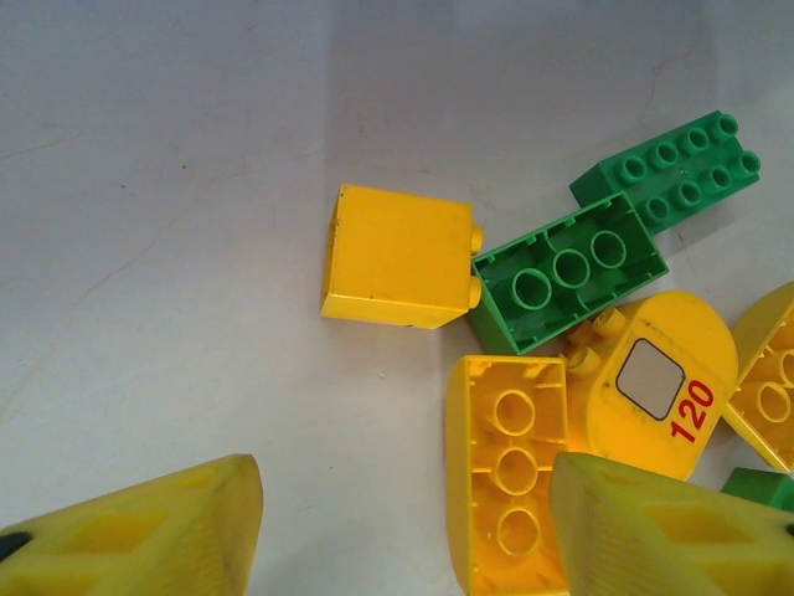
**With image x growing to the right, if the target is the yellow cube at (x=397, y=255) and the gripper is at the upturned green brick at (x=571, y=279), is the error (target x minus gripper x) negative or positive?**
negative

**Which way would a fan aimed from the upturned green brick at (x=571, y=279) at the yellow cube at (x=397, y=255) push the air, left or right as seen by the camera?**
left

